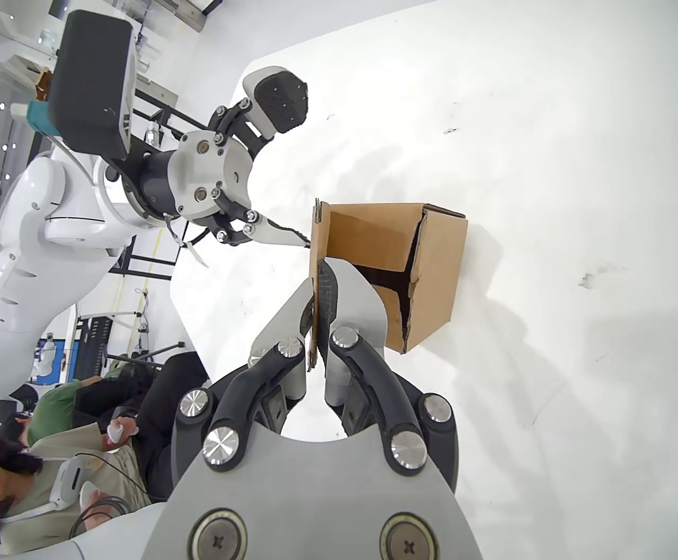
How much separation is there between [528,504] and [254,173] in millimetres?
514

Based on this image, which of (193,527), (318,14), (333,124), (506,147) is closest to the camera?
(193,527)

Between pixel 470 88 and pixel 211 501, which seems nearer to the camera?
pixel 211 501

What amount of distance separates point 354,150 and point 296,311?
0.256m

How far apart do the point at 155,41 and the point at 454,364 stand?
503.9 centimetres

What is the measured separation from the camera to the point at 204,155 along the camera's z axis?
19.4 cm

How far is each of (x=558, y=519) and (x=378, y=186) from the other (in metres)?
0.288

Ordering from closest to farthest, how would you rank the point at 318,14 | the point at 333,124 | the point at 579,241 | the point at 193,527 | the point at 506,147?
the point at 193,527 < the point at 579,241 < the point at 506,147 < the point at 333,124 < the point at 318,14

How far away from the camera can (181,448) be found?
0.061 metres

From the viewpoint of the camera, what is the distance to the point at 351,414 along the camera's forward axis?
0.082 meters

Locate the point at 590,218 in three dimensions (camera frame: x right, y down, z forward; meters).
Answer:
(0.167, -0.035, 0.149)

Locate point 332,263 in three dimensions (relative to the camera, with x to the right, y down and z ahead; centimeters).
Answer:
(0.1, -0.4, 11.1)

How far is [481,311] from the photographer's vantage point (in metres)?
0.184

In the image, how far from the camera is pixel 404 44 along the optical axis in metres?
0.270

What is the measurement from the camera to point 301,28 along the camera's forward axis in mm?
1702

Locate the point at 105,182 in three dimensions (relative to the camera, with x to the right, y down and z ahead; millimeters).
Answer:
(-182, -74, 197)

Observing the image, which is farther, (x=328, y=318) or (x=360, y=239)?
(x=360, y=239)

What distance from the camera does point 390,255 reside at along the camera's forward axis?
147mm

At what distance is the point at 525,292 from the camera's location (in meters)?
0.168

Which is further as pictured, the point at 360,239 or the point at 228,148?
the point at 228,148

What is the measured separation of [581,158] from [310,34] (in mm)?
2138

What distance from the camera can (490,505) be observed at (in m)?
0.159

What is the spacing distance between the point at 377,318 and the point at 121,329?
398.7cm
